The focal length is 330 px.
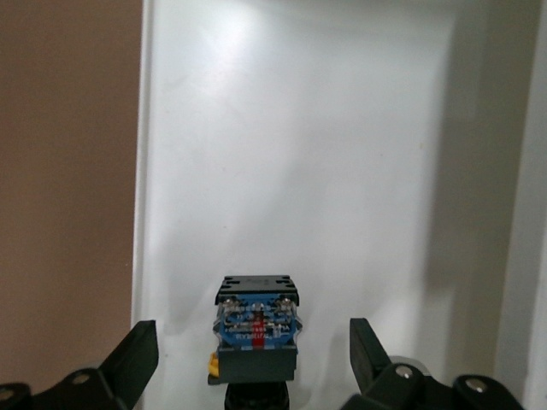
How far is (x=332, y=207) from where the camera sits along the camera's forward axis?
16.7 cm

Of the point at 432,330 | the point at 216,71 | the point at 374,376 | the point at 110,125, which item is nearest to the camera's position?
the point at 374,376

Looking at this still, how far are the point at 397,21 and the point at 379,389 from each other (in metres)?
0.159

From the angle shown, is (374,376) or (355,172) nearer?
(374,376)

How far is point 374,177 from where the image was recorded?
6.54 inches

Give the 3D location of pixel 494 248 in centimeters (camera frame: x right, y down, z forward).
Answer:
(11.5, 2.2, 17.2)

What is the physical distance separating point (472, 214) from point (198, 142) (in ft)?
0.471

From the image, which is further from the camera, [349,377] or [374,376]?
[349,377]

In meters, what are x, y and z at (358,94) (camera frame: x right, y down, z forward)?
(0.041, -0.055, 0.162)

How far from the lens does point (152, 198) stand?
159 mm

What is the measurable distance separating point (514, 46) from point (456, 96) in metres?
0.037

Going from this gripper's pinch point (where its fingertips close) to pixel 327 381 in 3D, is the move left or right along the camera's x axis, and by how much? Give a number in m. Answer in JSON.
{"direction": "right", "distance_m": 0.039}

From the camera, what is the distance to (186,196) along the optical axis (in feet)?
0.528

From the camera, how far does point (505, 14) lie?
160 millimetres

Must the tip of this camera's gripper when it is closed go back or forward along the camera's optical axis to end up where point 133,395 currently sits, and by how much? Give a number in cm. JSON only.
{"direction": "back", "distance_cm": 3.9}

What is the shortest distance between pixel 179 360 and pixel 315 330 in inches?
2.84

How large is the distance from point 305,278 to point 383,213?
52mm

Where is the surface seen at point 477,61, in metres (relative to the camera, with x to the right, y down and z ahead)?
(0.100, -0.072, 0.162)

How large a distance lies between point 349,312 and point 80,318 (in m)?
0.194

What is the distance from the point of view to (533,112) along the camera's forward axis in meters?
0.101

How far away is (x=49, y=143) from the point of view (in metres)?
0.226

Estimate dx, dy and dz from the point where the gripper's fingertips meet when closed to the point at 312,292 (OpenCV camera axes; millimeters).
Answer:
(30, -15, 7)

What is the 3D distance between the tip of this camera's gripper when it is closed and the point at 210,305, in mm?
24

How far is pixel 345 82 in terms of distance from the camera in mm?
161

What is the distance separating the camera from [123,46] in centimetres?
22.5

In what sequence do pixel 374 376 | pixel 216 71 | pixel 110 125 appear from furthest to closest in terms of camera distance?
pixel 110 125, pixel 216 71, pixel 374 376
